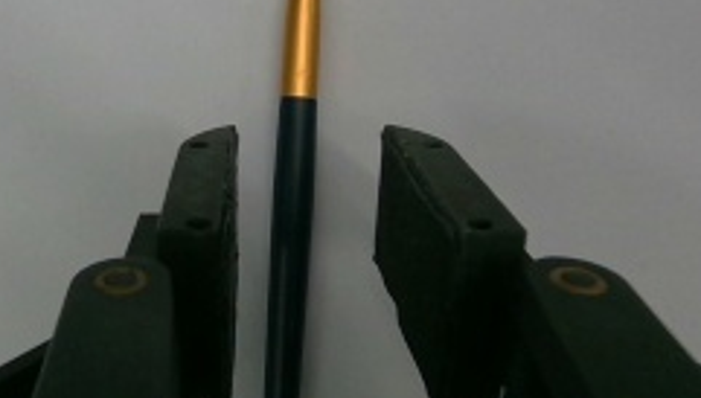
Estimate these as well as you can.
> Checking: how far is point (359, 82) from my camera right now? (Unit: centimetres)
12.9 centimetres.
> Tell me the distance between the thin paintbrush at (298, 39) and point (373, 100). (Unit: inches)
0.8 inches.
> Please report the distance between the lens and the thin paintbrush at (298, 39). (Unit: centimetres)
12.5 centimetres.
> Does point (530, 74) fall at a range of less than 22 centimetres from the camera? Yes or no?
Yes.
